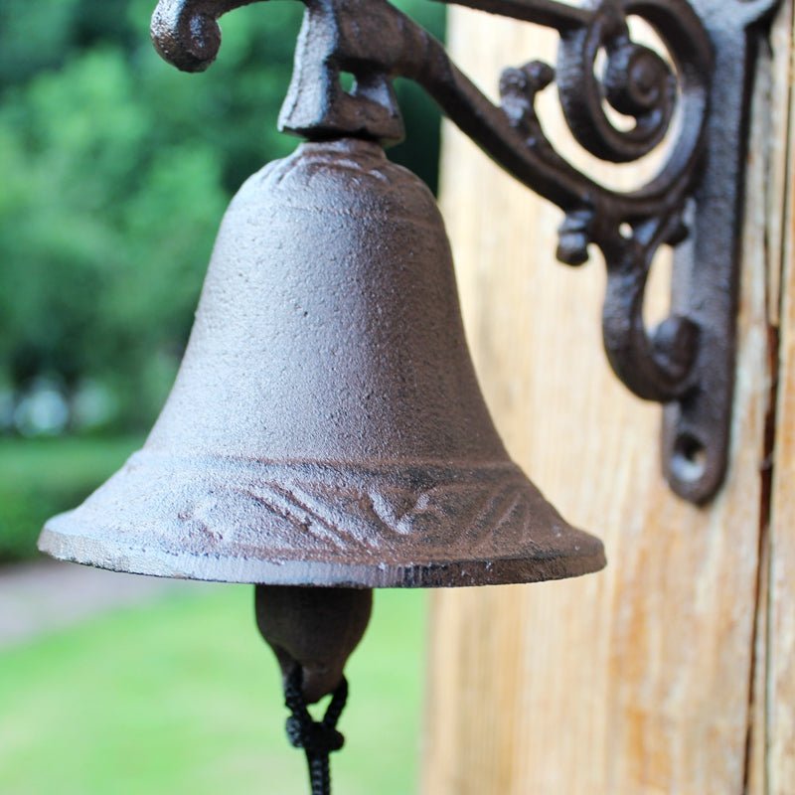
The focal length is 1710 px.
With the bell rim at x=329, y=570 as zero, what's the depth of the screw hole in bracket at x=689, y=458 in centimetres? Roughly is fine.
The screw hole in bracket at x=689, y=458 is farther by 15 cm.

Work out how far the cast iron bell at x=326, y=408 is from the camera's viewpoint. Give it in centimetres. Roughly is fine.
It's about 34 cm away.

Please determine how far apart the bell rim at x=329, y=570 and the screw hole in bracket at x=689, y=458 are. Give it in centimetres. Roughly is fine.
I'd say 17 cm.

How far is the spot at x=715, y=56 from the cast iron bell at x=326, y=408 in centimetres? Roughly is fine.
About 16 cm, straight-line.

Depth to the spot at x=309, y=680, please. Give it in centimetres. Roughly is fine.
Somewhere near 37 cm.

What's the depth to the spot at x=713, y=524 in centimetres? Roughly is fine.
Approximately 45 cm.

